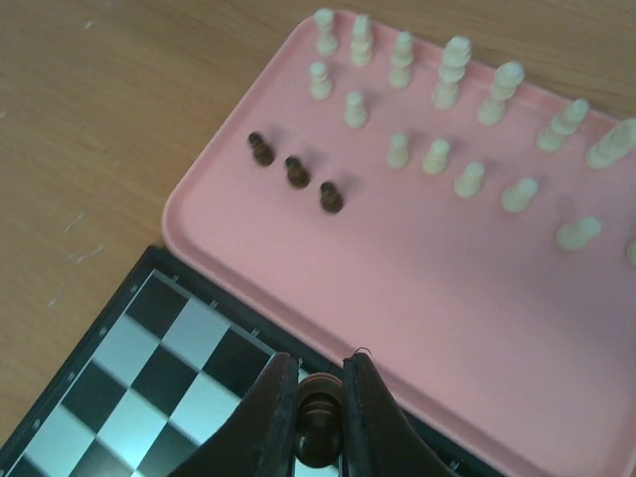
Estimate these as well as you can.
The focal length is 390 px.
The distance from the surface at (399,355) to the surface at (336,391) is 14.9 cm.
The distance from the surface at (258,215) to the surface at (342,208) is 5.7 cm.
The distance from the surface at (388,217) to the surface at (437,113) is 8.5 cm.
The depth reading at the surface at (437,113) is 27.4 cm.
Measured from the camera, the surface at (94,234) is 28.0 cm away.
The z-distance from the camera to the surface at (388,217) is 25.6 cm.
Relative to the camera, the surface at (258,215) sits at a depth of 26.7 cm.
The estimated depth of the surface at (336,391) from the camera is 9.3 cm.
